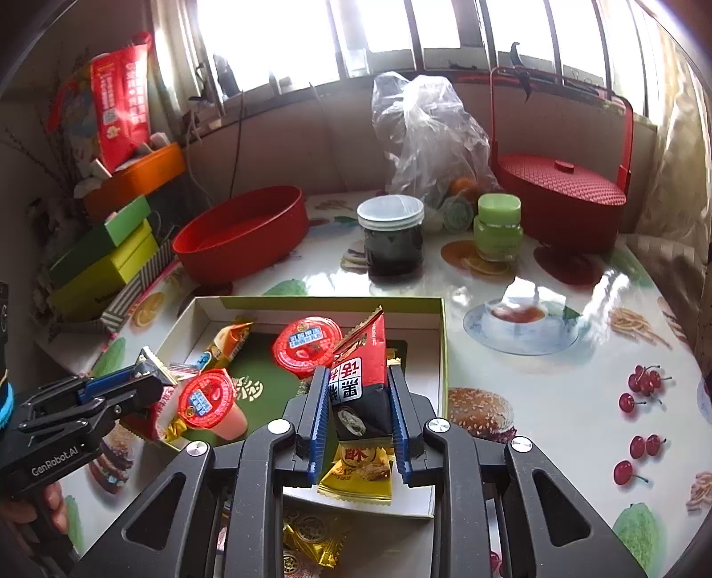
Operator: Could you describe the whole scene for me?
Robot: A table with a food-print cover stands by a bright, barred window. Black gripper jaws hold a snack packet above a shallow box containing other packets and red-lidded cups. Around it are a red round tub, a red lidded basket with a tall handle, jars, a clear plastic bag and a stack of colourful boxes.
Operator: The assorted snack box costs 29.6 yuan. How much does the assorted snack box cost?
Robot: The assorted snack box costs 29.6 yuan.
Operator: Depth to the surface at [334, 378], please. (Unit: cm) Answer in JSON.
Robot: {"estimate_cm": 11.1}
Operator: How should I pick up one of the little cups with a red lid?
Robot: Gently, without squeezing it.
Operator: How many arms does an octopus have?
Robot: Eight arms.
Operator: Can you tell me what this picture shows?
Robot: A robotic gripper holds a red and black snack packet over an open box of treats on a table covered with a food-patterned cloth.
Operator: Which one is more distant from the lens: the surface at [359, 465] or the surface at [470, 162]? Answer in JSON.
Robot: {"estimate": "surface at [470, 162]"}
